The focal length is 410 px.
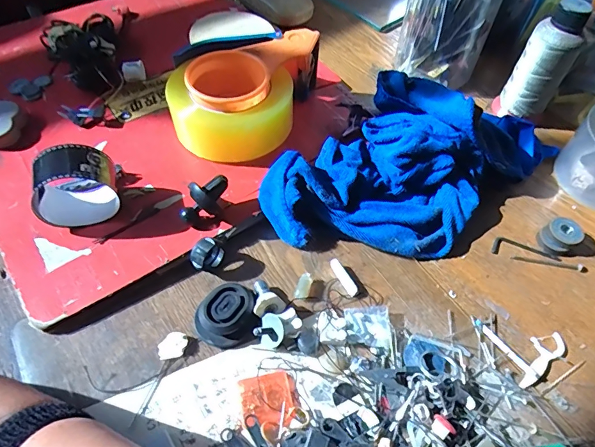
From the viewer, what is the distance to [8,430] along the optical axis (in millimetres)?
206

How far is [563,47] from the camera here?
399 millimetres

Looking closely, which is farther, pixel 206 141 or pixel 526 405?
pixel 206 141

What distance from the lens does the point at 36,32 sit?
1.652 feet

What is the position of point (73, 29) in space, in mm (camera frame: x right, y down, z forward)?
(-264, -229, 486)

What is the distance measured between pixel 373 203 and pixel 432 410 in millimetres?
169

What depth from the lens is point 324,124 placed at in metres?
0.445

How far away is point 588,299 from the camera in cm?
35.2

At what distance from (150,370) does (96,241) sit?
118 millimetres

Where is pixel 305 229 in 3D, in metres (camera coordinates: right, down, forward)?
(0.007, 0.005, 0.354)

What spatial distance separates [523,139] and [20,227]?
19.03 inches

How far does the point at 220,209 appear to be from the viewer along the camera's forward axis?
1.182 ft

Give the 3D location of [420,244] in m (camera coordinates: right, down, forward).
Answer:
(0.108, 0.018, 0.362)

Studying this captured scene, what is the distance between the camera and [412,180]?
1.243 ft

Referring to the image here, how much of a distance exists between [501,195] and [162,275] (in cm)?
32.5

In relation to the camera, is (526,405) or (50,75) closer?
(526,405)

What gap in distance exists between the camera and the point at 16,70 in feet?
1.672

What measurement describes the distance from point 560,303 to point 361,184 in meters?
0.196

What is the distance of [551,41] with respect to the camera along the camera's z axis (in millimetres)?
402

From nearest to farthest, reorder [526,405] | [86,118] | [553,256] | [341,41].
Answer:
[526,405], [553,256], [86,118], [341,41]

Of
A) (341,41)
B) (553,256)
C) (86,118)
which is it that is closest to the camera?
(553,256)

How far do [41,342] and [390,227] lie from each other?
286 mm

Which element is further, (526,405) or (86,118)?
(86,118)
